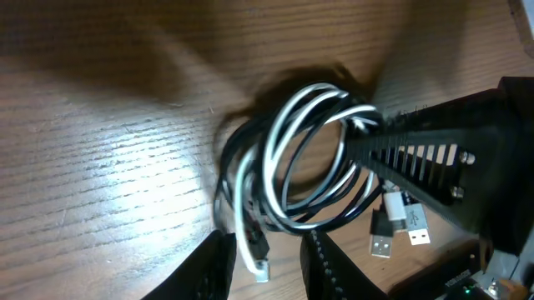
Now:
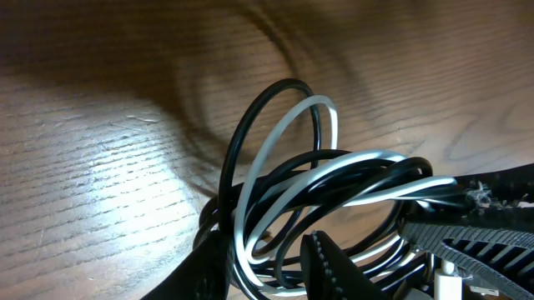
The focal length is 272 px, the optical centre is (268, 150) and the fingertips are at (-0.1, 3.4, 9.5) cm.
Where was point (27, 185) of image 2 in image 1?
[52, 164]
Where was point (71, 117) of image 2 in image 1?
[97, 98]
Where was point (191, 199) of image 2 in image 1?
[209, 187]
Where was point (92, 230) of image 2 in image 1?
[112, 213]
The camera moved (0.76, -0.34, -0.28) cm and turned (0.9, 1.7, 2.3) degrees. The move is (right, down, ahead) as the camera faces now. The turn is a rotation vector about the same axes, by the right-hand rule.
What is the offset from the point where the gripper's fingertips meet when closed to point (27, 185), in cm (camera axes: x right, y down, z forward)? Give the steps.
In image 1: (52, 164)
Lens distortion: small
Corrected for the turn = (52, 164) rotated by (-0.9, -1.7, -2.3) degrees = (39, 178)
Parallax in x = 39 - 27 = 12 px
Pixels from centre = 39 - 268 = -229 px
Depth = (focal length * move right - pixels from centre * move ahead) / parallax = (272 * 0.76 - (-229) * (-0.28)) / 12 = (206.72 - 64.12) / 12 = 142.6 / 12 = 11.9 cm
Right of the camera ~ -10.7 cm
Down from the camera ~ 1.6 cm
Offset = (right, down, depth) - fingertips = (-10.7, 1.6, 11.9) - (-0.1, 3.4, 9.5) = (-10.6, -1.8, 2.4) cm
Between the fingers? no
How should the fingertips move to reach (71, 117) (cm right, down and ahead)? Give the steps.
In image 1: (97, 98)
Lens distortion: small
Corrected for the turn = (97, 98) rotated by (-0.9, -1.7, -2.3) degrees = (84, 109)
Parallax in x = 84 - 71 = 13 px
Pixels from centre = 84 - 268 = -184 px
Depth = (focal length * move right - pixels from centre * move ahead) / parallax = (272 * 0.76 - (-184) * (-0.28)) / 13 = (206.72 - 51.52) / 13 = 155.2 / 13 = 11.9 cm
Right of the camera = (x - centre x) * depth / focal length = (71 - 268) * 11.9 / 272 = -8.6 cm
Down from the camera = (y - centre y) * depth / focal length = (117 - 150) * 11.9 / 272 = -1.4 cm
Offset = (right, down, depth) - fingertips = (-8.6, -1.4, 11.9) - (-0.1, 3.4, 9.5) = (-8.5, -4.8, 2.4) cm
Between the fingers? no
